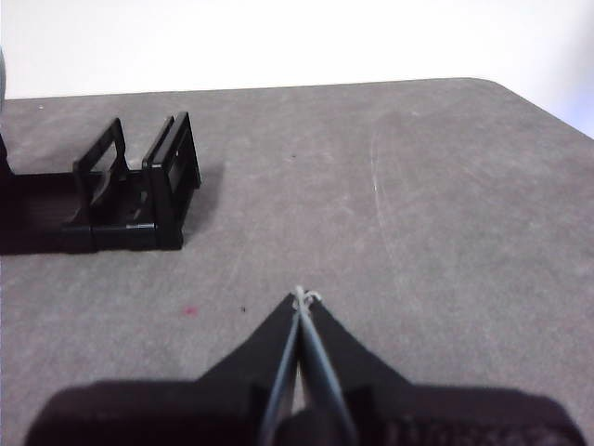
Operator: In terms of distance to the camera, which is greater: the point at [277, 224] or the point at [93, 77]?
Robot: point at [93, 77]
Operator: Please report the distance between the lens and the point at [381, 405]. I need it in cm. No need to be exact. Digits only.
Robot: 5
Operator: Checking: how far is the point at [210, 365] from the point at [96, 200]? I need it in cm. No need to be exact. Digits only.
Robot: 20
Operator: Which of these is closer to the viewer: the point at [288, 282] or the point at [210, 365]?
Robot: point at [210, 365]
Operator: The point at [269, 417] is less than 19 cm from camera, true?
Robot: Yes
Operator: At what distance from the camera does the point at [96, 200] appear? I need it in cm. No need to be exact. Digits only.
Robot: 36
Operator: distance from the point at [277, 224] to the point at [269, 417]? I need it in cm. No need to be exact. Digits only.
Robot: 30
